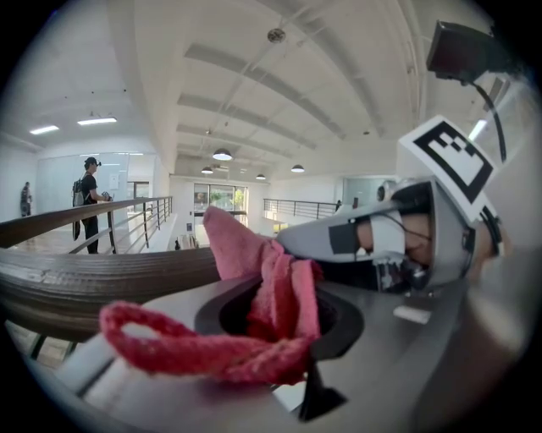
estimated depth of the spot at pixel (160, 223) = 295.1 cm.
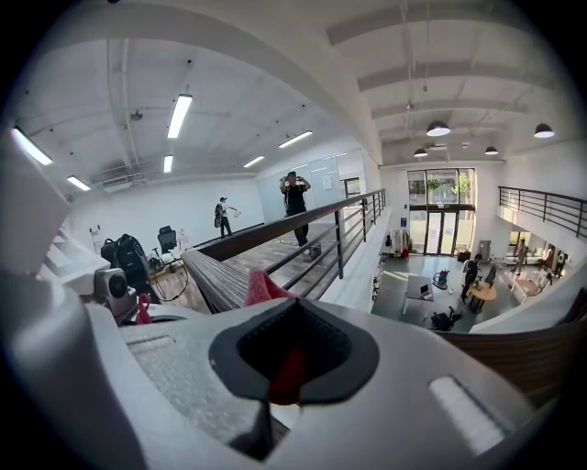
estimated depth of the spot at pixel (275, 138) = 440.6 cm.
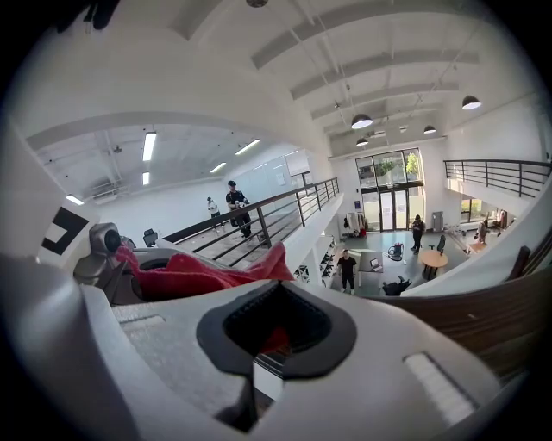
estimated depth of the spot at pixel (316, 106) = 336.7 cm.
